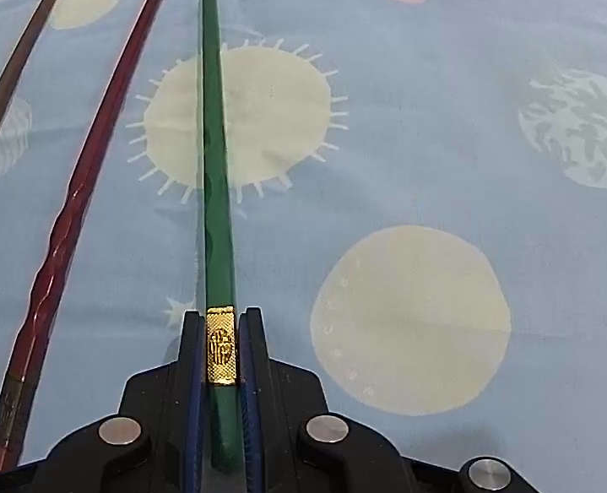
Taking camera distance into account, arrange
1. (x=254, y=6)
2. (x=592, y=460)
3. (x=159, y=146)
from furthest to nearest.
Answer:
1. (x=254, y=6)
2. (x=159, y=146)
3. (x=592, y=460)

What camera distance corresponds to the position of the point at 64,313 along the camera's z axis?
0.13 m

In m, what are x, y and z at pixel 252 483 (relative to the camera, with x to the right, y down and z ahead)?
(-0.007, 0.037, 0.075)

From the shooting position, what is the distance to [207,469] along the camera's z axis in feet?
0.37

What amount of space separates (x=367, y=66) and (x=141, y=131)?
79mm

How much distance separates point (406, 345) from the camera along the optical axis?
0.13m

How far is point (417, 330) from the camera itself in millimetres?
128

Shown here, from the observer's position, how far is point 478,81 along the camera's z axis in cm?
16.3

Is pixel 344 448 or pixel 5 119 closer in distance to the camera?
pixel 344 448

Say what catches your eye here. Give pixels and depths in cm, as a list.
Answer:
- counter (560, 56): 16.6 cm
- green chopstick (216, 157): 15.2 cm

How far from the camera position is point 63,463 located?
0.07 meters

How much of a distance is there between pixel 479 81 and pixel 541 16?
0.164ft

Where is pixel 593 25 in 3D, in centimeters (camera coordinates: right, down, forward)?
(11.9, -8.3, 17.2)

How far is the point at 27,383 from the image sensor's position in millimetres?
121

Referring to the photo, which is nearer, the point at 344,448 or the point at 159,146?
the point at 344,448

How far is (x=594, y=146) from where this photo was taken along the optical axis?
0.486 feet

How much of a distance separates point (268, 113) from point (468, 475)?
123 millimetres

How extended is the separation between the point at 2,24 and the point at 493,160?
21.4 cm
